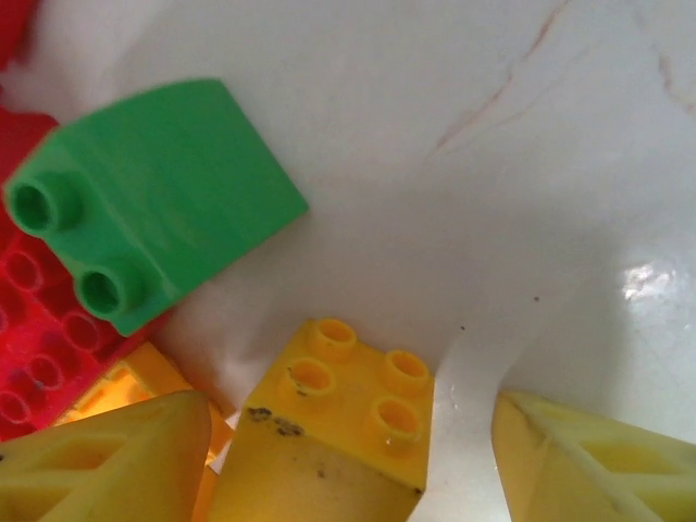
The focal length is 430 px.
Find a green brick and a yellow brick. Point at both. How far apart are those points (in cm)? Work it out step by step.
Green brick: pixel (153, 196), depth ~ 6.5 cm
Yellow brick: pixel (333, 420), depth ~ 7.0 cm
Gap across the image ~ 4.5 cm
Depth gap = 7.0 - 6.5 = 0.5 cm
Straight-line distance = sqrt(gap across the image**2 + depth gap**2) = sqrt(4.5**2 + 0.5**2) = 4.5 cm
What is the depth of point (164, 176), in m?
0.066
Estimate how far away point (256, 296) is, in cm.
9.6
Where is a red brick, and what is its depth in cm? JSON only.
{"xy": [33, 327], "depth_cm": 9.0}
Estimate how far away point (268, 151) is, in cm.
8.4
